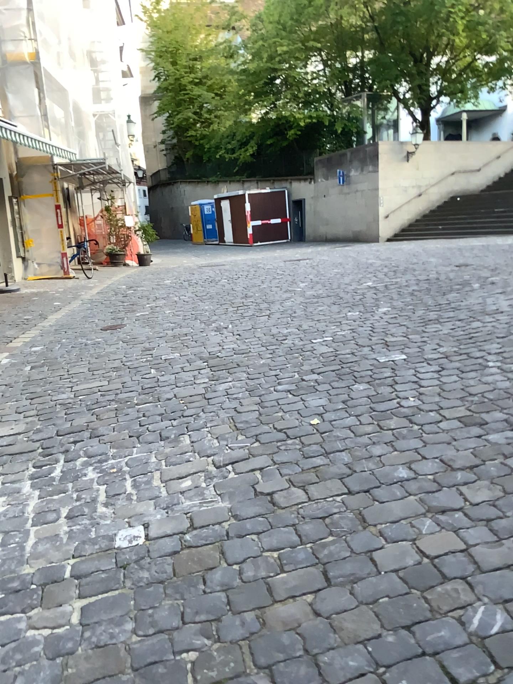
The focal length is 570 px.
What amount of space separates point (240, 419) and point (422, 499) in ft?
4.51

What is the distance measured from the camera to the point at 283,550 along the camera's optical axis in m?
2.13

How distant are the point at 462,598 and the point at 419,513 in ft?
1.59

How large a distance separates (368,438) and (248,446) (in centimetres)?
64

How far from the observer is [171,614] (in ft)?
6.17

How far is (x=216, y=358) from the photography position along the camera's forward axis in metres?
4.84

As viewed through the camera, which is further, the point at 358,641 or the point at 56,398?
the point at 56,398

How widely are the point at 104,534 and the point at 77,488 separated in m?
0.52

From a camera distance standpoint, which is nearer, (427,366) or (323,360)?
(427,366)

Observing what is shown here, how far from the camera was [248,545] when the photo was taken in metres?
2.19

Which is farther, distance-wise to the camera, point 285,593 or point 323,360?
point 323,360

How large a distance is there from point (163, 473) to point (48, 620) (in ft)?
3.36

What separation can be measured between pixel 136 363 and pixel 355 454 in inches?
105

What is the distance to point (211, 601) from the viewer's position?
1918 millimetres

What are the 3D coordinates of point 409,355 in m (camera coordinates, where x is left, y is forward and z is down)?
(-1.16, 4.28, 0.16)

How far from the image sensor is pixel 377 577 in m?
1.92

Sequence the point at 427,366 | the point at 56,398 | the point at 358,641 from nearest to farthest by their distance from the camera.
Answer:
the point at 358,641
the point at 427,366
the point at 56,398

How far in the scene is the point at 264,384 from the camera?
13.2 feet

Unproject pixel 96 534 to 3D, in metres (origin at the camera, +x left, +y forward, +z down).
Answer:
(0.68, 2.42, 0.85)

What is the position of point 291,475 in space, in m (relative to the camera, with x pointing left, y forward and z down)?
(-0.17, 2.68, 0.67)

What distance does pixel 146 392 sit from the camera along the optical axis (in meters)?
4.16

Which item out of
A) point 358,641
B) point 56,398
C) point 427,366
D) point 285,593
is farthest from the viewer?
point 56,398

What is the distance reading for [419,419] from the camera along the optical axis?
312cm
